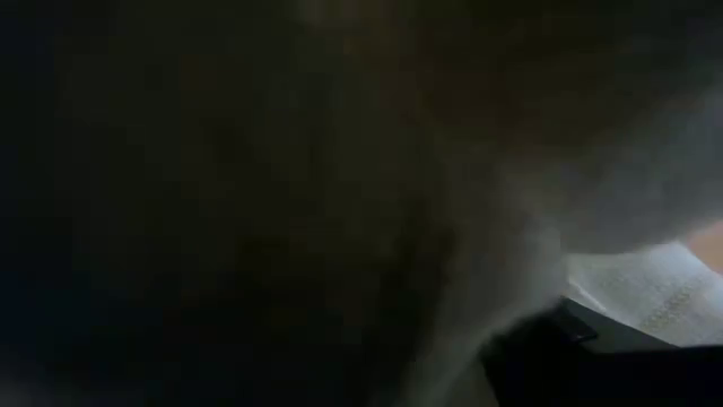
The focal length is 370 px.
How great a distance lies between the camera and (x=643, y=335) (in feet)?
0.201

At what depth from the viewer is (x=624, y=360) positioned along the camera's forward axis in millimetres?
50

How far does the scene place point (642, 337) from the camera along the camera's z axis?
60 millimetres
